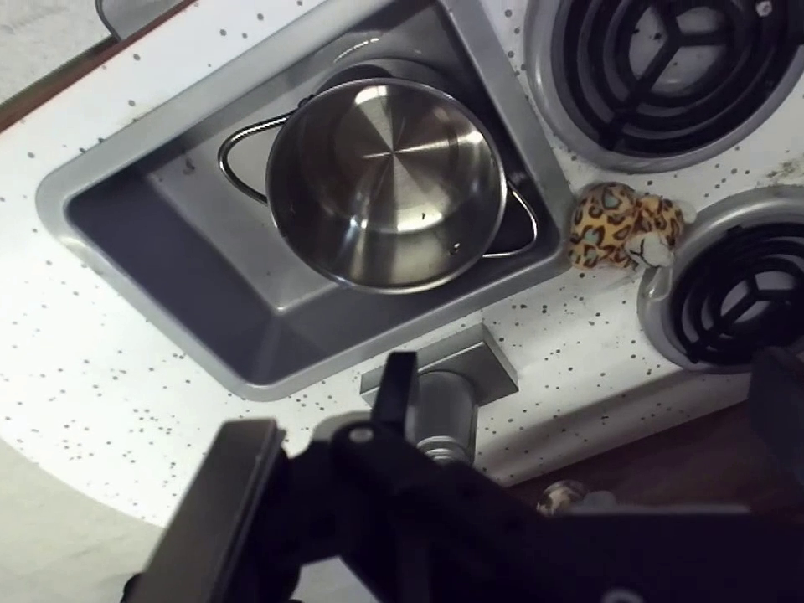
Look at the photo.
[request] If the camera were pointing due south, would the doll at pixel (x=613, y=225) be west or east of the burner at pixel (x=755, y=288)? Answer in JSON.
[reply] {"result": "east"}
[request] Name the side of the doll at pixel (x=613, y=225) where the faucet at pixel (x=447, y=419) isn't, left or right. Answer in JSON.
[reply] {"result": "right"}
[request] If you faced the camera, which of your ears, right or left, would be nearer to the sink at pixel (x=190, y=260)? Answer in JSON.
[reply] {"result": "right"}
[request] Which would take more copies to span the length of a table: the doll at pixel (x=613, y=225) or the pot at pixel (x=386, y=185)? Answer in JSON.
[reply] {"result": "the doll"}
